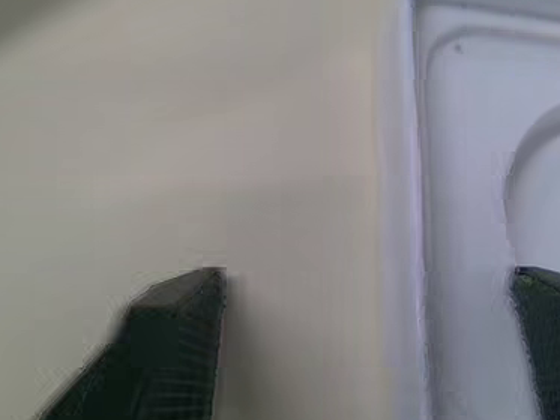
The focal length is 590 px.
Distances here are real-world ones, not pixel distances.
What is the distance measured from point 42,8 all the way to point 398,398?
0.10 m

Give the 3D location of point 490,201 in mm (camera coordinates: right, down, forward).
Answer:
(38, -2, 106)

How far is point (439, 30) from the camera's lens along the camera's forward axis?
117mm

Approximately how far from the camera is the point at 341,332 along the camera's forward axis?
3.92 inches

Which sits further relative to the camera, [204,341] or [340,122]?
[340,122]

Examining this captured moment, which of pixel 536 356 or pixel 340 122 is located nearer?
pixel 536 356

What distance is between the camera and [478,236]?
103mm

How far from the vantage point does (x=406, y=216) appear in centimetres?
10.6

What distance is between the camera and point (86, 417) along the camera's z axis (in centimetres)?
6.5

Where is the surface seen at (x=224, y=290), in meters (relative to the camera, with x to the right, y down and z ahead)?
(-0.009, 0.013, 0.098)

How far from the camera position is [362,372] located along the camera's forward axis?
0.10m

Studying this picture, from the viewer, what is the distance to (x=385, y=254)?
0.345ft

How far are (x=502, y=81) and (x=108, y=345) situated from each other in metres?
0.09

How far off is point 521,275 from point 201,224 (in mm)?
54

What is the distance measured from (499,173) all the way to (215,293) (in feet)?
0.19

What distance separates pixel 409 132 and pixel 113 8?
65 mm

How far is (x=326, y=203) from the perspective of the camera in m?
0.11

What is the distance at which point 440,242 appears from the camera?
10.2 centimetres

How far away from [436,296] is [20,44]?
92 mm

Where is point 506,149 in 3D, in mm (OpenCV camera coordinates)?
(43, -12, 111)

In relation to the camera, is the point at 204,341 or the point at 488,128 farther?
the point at 488,128
